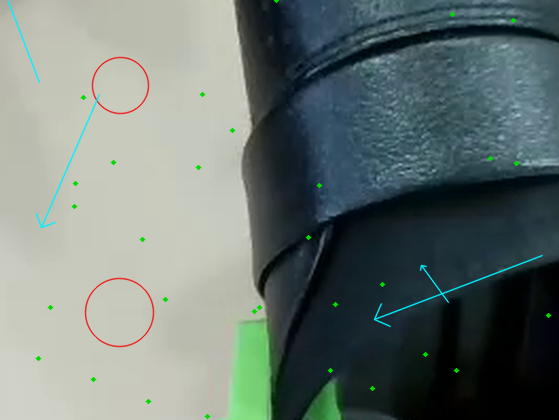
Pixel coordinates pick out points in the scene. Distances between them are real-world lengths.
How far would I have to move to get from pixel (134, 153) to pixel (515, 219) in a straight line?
33.7 centimetres

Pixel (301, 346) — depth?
11.6 centimetres

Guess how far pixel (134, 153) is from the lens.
41.9 centimetres

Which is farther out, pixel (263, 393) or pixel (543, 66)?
Pixel (263, 393)

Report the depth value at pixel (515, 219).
10.3 centimetres

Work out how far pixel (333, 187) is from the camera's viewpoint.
11.0 centimetres

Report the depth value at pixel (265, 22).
12.2 centimetres

